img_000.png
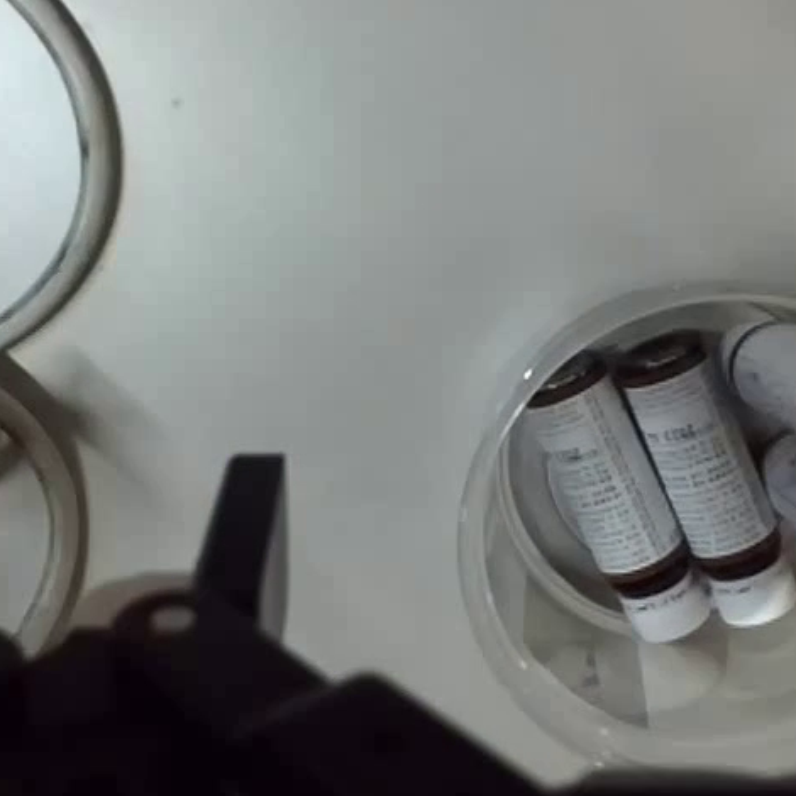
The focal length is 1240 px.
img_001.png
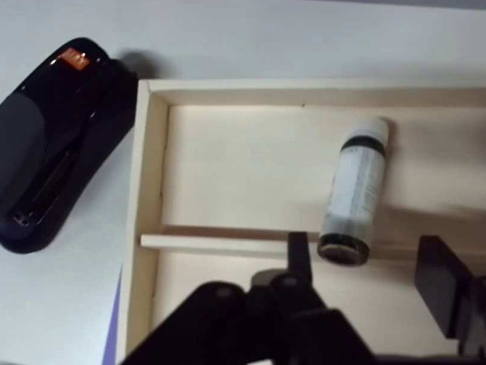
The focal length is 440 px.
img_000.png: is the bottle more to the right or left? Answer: right
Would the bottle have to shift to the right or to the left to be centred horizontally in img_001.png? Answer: left
